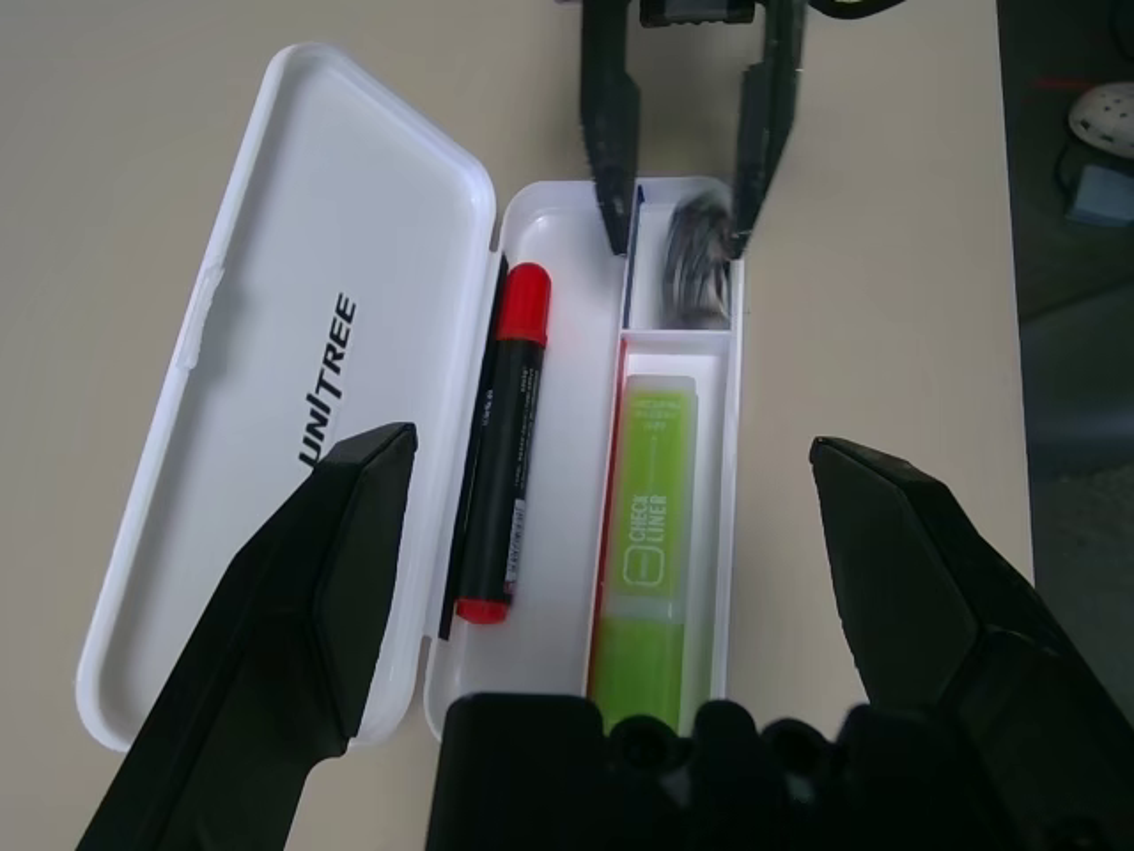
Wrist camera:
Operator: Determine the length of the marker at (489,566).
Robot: About 12.5 cm, I think.
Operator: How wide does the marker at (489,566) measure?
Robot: Roughly 1.5 cm.
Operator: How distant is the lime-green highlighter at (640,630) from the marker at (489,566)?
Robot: Estimated: 4.9 cm.
